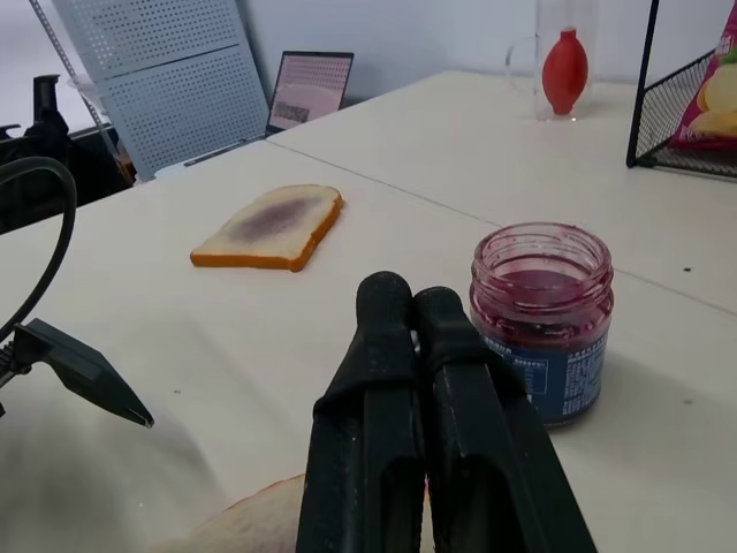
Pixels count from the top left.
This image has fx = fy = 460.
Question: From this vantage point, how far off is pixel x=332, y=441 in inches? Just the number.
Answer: 2.5

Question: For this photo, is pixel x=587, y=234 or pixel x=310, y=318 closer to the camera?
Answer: pixel x=587, y=234

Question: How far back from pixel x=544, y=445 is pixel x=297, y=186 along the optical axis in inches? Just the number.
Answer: 15.9

